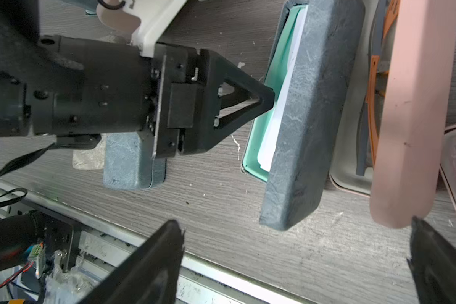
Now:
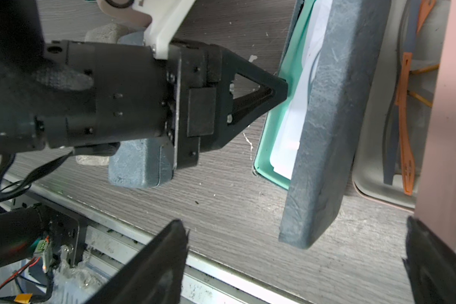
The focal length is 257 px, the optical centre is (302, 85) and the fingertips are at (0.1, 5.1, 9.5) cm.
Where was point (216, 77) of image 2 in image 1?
[200, 76]
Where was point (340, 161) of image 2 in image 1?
[317, 153]
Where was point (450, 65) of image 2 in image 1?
[398, 62]
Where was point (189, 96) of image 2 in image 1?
[171, 90]
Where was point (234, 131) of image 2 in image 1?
[222, 134]
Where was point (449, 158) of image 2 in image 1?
[398, 141]
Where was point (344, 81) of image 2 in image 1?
[317, 79]
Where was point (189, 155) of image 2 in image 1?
[168, 146]
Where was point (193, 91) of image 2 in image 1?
[175, 86]
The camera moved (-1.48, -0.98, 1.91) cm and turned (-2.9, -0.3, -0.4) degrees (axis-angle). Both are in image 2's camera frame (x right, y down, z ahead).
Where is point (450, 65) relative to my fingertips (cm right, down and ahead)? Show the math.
Match in image 1: (398, 62)
Lens distortion: small
Without the rotation = (398, 62) rotated by (2.9, 0.3, 0.4) degrees = (400, 49)
Parallax in x = 400 - 450 = -50 px
Pixels from centre = 400 - 302 = 98 px
Depth = (focal length * move right - pixels from centre * move ahead) / parallax = (257 * (-1.48) - 98 * 1.91) / (-50) = (-380.36 - 187.18) / (-50) = -567.54 / (-50) = 11.4 cm
Right of the camera = (x - centre x) * depth / focal length = (450 - 302) * 11.4 / 257 = 6.6 cm
Down from the camera = (y - centre y) * depth / focal length = (65 - 85) * 11.4 / 257 = -0.9 cm
Offset = (right, down, depth) - fingertips = (6.6, -0.9, 11.4) - (0.1, 5.1, 9.5) = (6.5, -6.0, 1.9) cm
Would closing now pinch that exact spot? no
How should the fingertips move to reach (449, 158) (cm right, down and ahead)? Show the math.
Match in image 1: (398, 141)
Lens distortion: small
Without the rotation = (398, 141) rotated by (2.9, 0.3, 0.4) degrees = (398, 128)
Parallax in x = 398 - 449 = -51 px
Pixels from centre = 398 - 302 = 96 px
Depth = (focal length * move right - pixels from centre * move ahead) / parallax = (257 * (-1.48) - 96 * 1.91) / (-51) = (-380.36 - 183.36) / (-51) = -563.72 / (-51) = 11.1 cm
Right of the camera: about 6.4 cm
Down from the camera: about 2.9 cm
Offset = (right, down, depth) - fingertips = (6.4, 2.9, 11.1) - (0.1, 5.1, 9.5) = (6.3, -2.2, 1.6) cm
Would closing now pinch that exact spot? no
